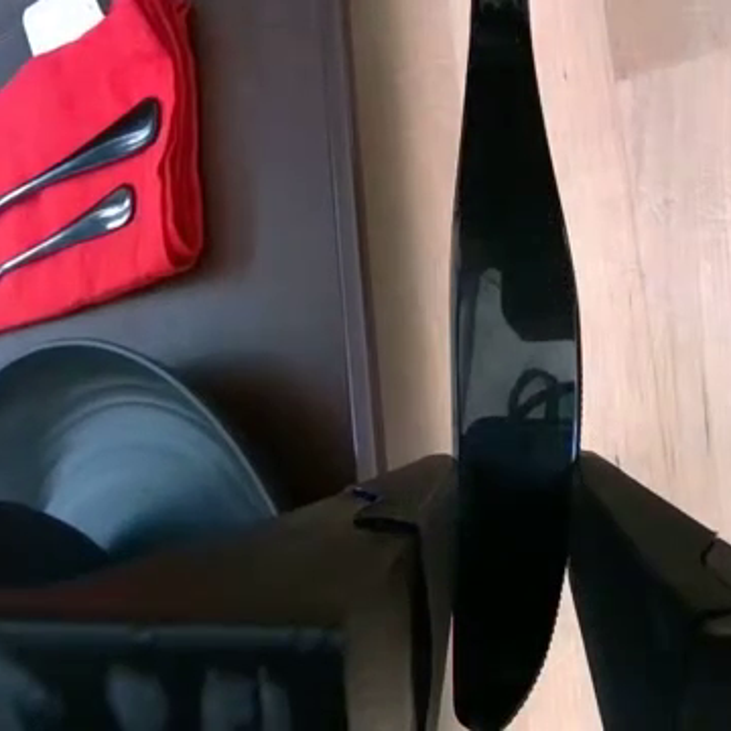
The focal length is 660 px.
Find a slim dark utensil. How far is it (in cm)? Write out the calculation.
Pixel: (514, 285)
Edges: (455, 364), (579, 364)
Size in pixels = 579 − 455 = 124 px
Real size ≈ 1.8 cm
Distance from the camera = focal length × real size ÷ size in pixels = 660 × 1.8 ÷ 124 = 9.6 cm
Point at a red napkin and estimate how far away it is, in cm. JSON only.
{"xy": [78, 88], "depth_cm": 27.5}
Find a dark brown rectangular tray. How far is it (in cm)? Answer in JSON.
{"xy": [252, 325], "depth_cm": 24.1}
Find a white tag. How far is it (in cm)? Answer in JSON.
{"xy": [45, 31], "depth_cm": 28.3}
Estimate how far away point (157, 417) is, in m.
0.237
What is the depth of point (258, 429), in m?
0.238
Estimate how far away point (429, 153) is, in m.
0.212
